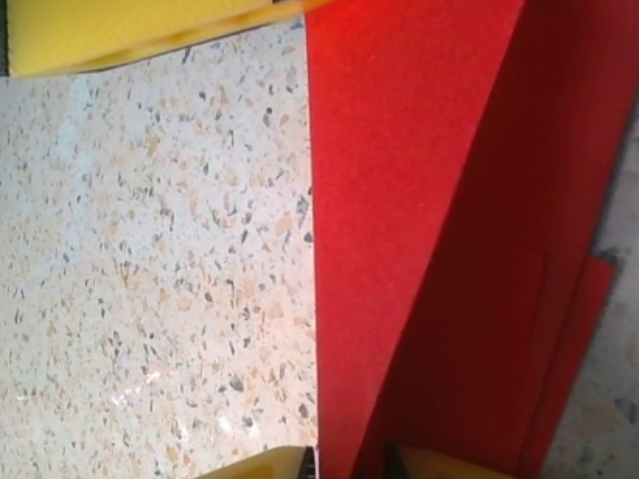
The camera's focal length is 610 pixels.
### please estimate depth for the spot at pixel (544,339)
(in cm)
The depth is 7.8 cm.

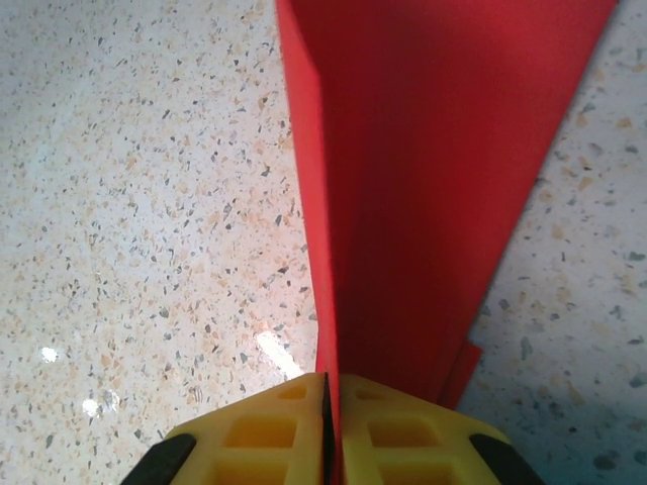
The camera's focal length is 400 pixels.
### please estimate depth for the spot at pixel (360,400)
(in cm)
The depth is 7.5 cm.

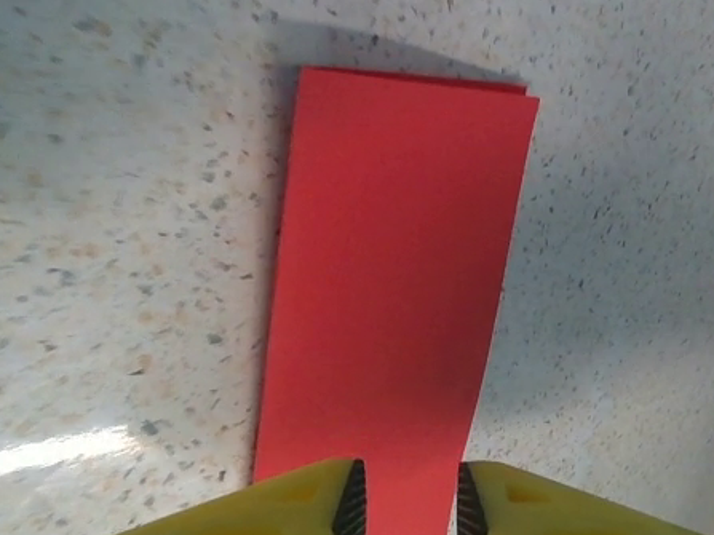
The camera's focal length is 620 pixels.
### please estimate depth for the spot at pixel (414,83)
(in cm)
The depth is 16.8 cm.

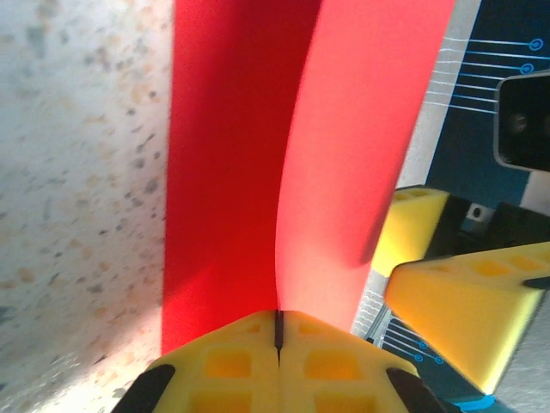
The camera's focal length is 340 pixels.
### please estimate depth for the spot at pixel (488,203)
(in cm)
The depth is 61.0 cm.

